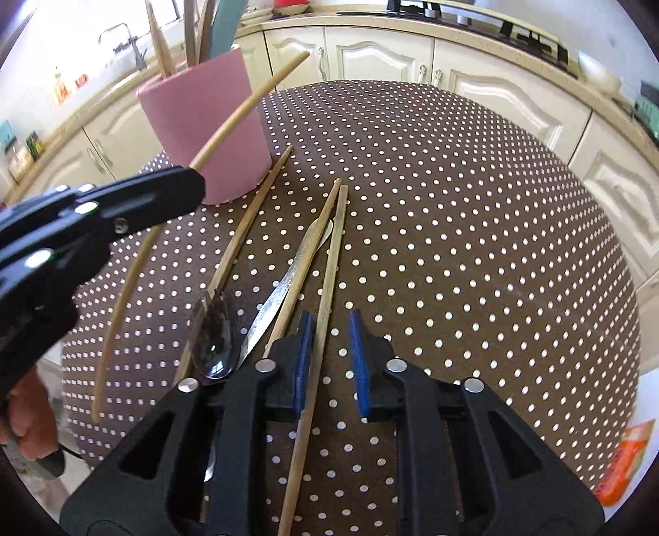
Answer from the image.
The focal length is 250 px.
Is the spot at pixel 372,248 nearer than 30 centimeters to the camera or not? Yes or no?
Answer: yes
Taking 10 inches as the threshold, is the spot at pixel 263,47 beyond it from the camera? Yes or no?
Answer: yes
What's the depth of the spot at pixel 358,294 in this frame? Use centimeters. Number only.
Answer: 13.3
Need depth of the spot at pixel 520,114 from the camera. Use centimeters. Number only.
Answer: 38.5
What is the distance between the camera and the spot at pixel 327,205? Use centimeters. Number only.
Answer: 16.6
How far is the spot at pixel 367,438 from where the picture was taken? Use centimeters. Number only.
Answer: 9.4
